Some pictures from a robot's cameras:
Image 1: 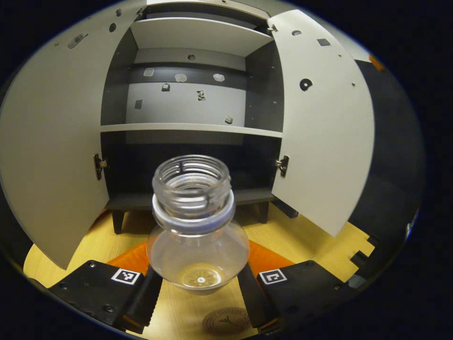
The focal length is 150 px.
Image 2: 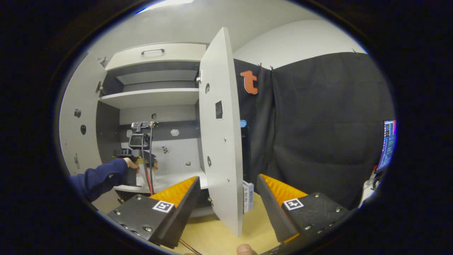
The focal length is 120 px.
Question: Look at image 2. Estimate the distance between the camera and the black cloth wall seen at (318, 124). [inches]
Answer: 27.4

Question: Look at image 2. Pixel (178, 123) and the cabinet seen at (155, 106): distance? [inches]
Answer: 7.2

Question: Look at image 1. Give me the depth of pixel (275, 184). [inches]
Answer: 16.2

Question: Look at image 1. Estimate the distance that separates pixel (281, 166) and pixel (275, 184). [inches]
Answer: 2.4

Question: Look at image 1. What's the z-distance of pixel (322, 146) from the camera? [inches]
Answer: 10.6

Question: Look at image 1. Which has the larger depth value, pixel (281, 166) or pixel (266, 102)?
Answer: pixel (266, 102)

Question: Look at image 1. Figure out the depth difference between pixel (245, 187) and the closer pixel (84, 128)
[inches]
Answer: 11.5

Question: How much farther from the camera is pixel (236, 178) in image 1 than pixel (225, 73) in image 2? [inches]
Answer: 12.4

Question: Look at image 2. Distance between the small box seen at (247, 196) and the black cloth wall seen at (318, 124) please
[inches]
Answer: 31.7

